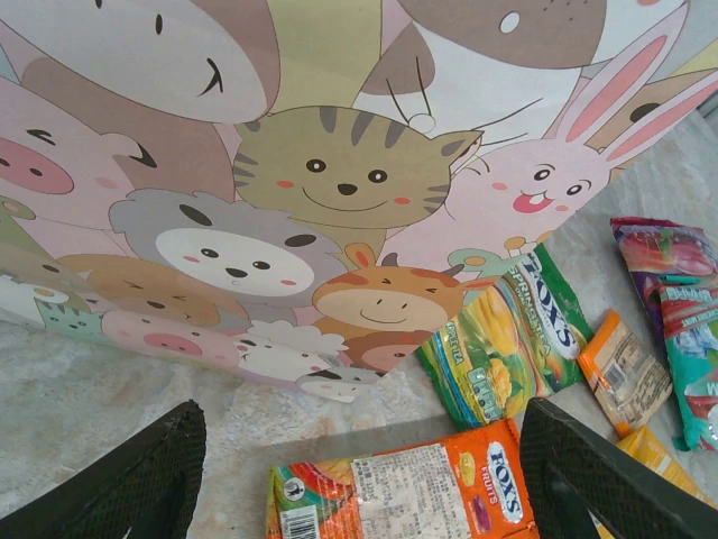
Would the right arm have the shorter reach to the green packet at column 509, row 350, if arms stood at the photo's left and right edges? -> yes
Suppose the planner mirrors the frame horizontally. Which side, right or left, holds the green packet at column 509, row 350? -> left
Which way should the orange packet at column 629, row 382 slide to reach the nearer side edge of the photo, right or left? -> right
